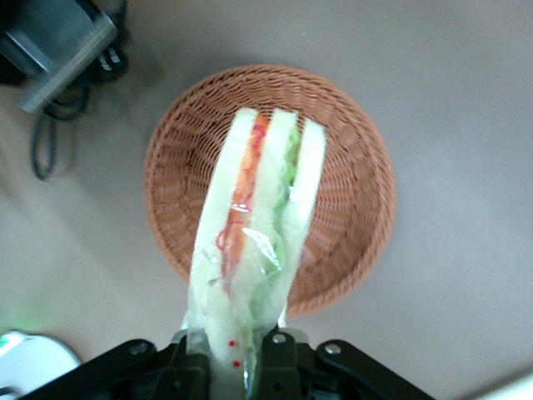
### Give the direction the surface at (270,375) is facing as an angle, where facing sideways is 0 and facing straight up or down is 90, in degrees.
8 degrees

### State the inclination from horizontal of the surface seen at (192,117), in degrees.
62 degrees

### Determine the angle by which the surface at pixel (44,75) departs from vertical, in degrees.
59 degrees

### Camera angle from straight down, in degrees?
18 degrees

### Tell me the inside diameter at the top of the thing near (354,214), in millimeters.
266mm

